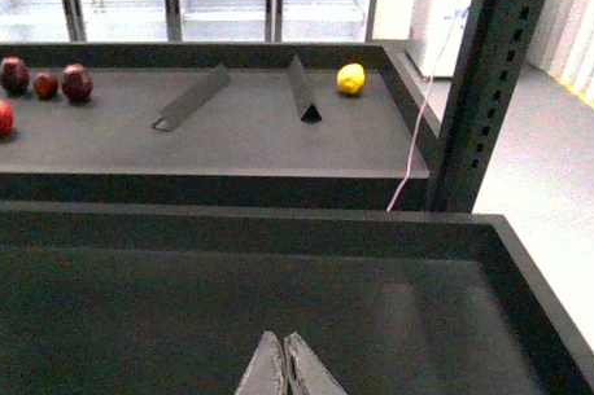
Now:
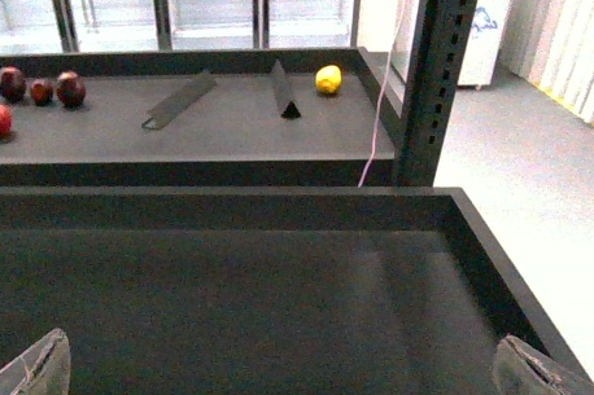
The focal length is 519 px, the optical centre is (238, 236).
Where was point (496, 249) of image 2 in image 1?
[545, 292]
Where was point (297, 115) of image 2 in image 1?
[318, 119]
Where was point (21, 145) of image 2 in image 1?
[23, 146]
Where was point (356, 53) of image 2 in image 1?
[380, 50]
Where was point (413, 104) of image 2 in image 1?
[455, 123]
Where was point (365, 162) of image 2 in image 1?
[397, 181]
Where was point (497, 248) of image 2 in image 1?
[547, 290]
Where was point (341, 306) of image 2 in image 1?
[372, 350]
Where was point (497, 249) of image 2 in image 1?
[547, 292]
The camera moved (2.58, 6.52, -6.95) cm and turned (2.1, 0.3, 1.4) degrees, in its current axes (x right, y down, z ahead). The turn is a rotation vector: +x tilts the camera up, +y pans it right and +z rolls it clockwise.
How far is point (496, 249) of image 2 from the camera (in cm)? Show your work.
Match in image 1: (545, 292)
Lens distortion: small
With the camera's turn undone = (545, 292) rotated by (-2.1, -0.3, -1.4) degrees = (544, 304)
Parallax in y = 304 - 249 = 55 px
Pixels from centre = 304 - 236 = 68 px
Depth = (focal length · move down - pixels from centre · move ahead) / parallax = (519 · 6.52 - 68 · (-6.95)) / 55 = (3383.88 - (-472.6)) / 55 = 3856.48 / 55 = 70.1 cm
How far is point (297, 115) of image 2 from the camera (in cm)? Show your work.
Match in image 1: (318, 119)
Lens distortion: small
With the camera's turn undone = (318, 119) rotated by (-2.1, -0.3, -1.4) degrees = (312, 137)
Parallax in y = 137 - 115 = 22 px
Pixels from centre = 137 - 236 = -99 px
Depth = (focal length · move down - pixels from centre · move ahead) / parallax = (519 · 6.52 - (-99) · (-6.95)) / 22 = (3383.88 - 688.05) / 22 = 2695.83 / 22 = 122.5 cm
